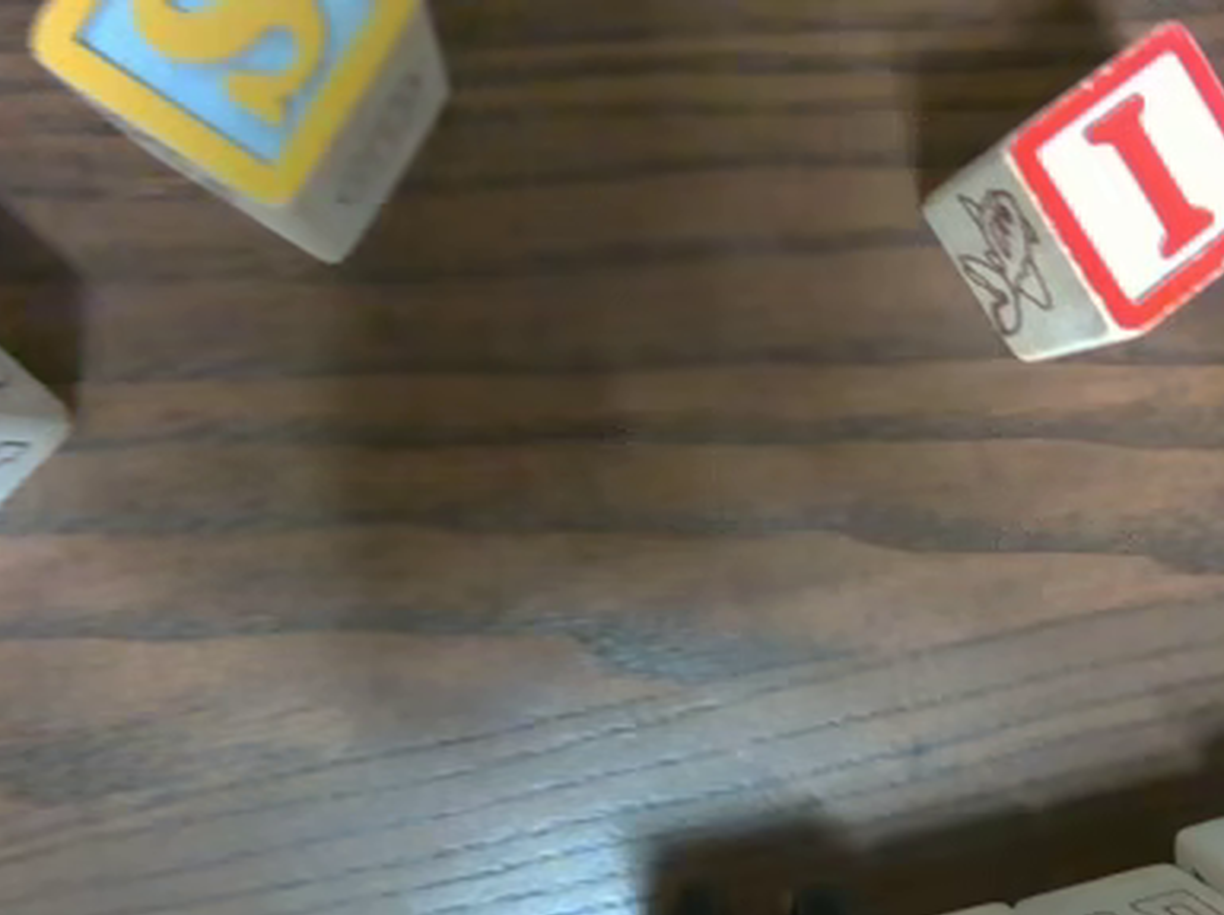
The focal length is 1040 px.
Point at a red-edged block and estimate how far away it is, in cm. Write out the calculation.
Pixel: (1123, 195)
Edges: (1044, 113), (1182, 304)
Span in pixels = sqrt((1182 - 1044)**2 + (304 - 113)**2) = 236 px
Real span ~ 3.0 cm
Depth = focal length * real span / span in pixels = 1040 * 3.0 / 236 = 13.2 cm
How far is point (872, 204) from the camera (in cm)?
15.4
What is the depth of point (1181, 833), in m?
0.171
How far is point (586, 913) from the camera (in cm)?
15.6
